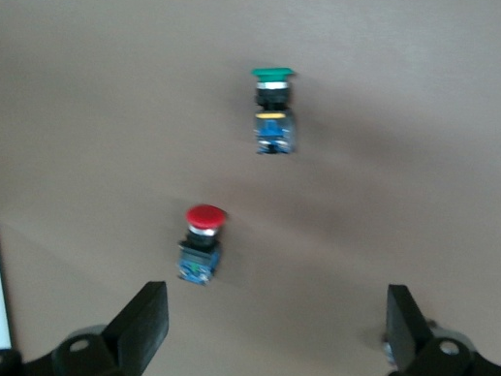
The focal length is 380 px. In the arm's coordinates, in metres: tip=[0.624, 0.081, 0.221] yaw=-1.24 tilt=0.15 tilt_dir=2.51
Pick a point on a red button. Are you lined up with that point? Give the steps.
Red button: pixel (204, 236)
Where the gripper would land: (320, 172)
Offset right in the image ≈ -0.116 m
Offset up in the image ≈ -0.064 m
Image right, in the arm's axes = (cos(yaw), sin(yaw)) = (cos(-1.24), sin(-1.24)) = (0.325, -0.946)
Image up, in the arm's axes = (-sin(yaw), cos(yaw)) = (0.946, 0.325)
Move = offset right × image right + offset up × image up = -0.116 × (0.325, -0.946) + (-0.064) × (0.946, 0.325) = (-0.098, 0.089) m
New position = tip + move = (0.624, 0.081) + (-0.098, 0.089) = (0.526, 0.170) m
Distance to move = √((-0.098)² + 0.089²) = 0.132 m
Lined up (within 0.02 m)? 0.132 ≥ 0.02, so no
